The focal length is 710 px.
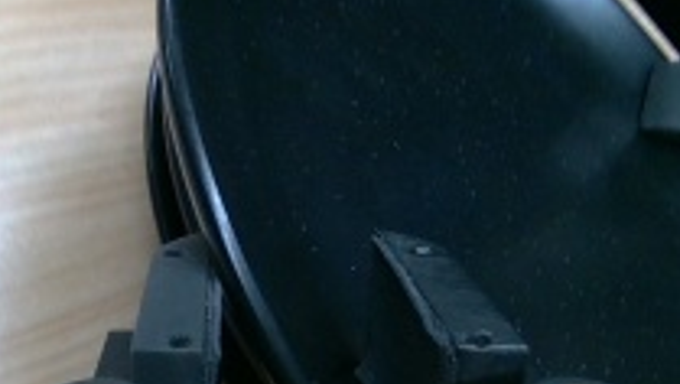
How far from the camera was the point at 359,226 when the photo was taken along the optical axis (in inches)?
6.52

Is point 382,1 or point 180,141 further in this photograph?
point 382,1

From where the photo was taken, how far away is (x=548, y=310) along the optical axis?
192mm

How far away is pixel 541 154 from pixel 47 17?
14.9 cm

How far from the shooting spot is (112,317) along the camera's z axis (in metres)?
0.156

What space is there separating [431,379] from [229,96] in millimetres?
80

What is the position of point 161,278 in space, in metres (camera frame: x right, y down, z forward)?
(-0.023, 0.011, 0.088)

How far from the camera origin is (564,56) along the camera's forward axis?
239 mm

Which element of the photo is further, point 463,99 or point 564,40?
point 564,40

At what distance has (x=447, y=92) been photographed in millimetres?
211

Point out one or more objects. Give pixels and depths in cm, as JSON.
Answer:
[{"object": "top plate", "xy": [457, 109], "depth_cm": 21.1}]

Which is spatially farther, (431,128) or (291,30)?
(431,128)

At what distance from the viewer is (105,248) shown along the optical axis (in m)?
0.165

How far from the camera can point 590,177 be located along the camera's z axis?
0.227 m

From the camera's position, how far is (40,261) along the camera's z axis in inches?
6.01

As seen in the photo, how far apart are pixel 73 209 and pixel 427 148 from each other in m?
0.094

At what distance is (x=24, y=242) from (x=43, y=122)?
36mm

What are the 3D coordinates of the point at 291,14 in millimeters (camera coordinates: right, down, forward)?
(-13, -44, 180)
